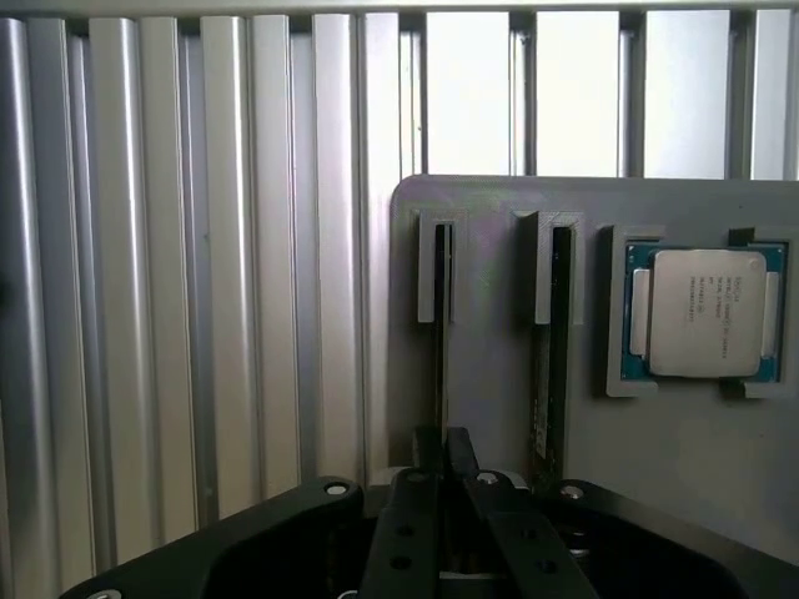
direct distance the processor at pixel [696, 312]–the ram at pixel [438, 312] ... 84 millimetres
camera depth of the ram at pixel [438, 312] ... 157 millimetres
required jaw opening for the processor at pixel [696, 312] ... 51 millimetres
